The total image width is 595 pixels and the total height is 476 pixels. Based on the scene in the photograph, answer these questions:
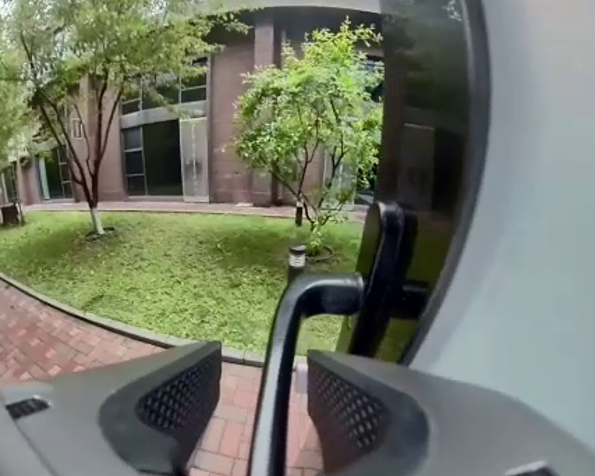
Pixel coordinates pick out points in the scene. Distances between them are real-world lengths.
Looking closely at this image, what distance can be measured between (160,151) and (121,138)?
181.0 centimetres

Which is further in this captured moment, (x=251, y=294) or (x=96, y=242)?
(x=96, y=242)

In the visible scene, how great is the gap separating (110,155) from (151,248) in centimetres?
593.9

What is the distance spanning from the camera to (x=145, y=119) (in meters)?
5.183

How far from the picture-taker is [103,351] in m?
1.025

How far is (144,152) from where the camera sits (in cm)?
563.6

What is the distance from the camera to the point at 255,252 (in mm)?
2890

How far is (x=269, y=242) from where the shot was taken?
3.277 m

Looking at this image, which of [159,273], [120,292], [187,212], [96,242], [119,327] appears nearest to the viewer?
[119,327]

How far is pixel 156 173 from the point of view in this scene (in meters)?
5.922

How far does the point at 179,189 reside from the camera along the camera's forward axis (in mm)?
6132

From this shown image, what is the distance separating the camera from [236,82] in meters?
4.891

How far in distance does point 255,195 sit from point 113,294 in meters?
4.708

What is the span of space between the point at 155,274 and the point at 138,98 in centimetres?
673.9

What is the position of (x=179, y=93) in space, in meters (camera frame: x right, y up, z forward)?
(-3.456, 4.493, 5.029)

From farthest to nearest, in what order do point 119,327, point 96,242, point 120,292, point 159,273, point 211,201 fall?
1. point 211,201
2. point 96,242
3. point 159,273
4. point 120,292
5. point 119,327

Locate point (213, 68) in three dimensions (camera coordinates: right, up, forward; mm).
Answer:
(-2219, 4922, 4756)

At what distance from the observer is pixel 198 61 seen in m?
4.643

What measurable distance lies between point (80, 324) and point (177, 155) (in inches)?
236.99

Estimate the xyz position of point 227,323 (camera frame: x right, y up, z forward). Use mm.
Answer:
(-551, -699, 1547)

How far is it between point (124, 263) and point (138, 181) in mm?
5575

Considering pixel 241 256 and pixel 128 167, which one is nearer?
pixel 241 256

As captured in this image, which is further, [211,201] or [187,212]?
[211,201]
